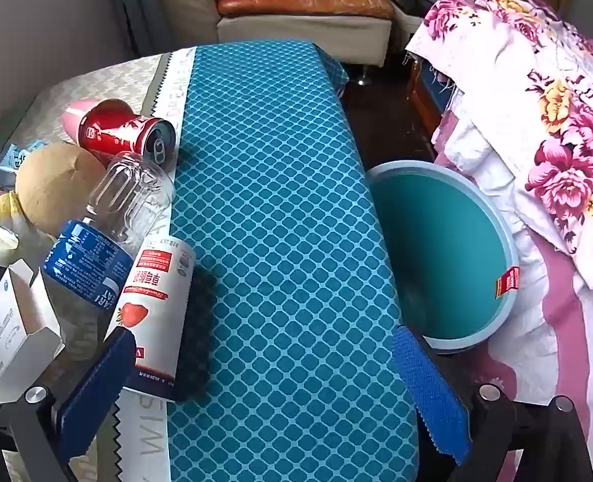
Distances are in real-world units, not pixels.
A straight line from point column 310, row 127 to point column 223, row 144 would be 3.7 in long.
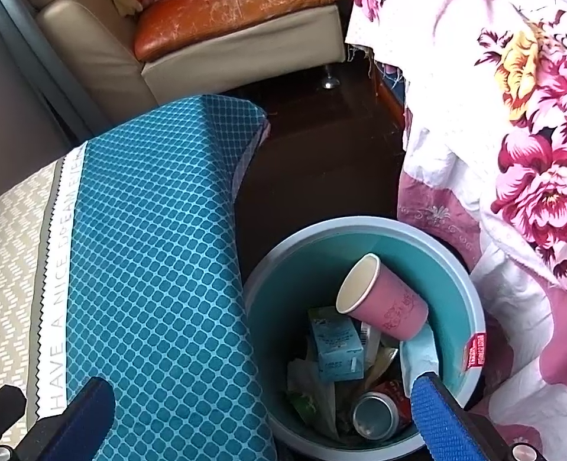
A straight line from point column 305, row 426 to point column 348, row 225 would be 8.6 in long.
